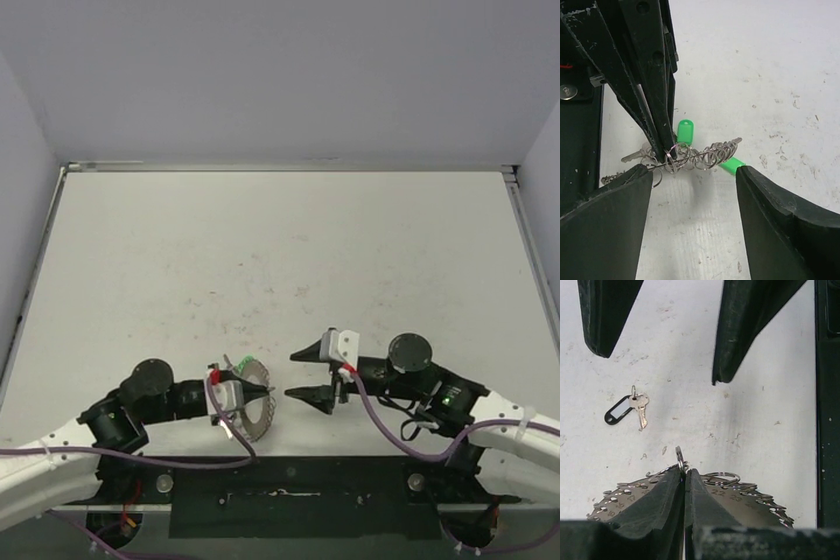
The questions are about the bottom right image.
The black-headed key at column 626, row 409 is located 229 mm from the end effector's fingertips.
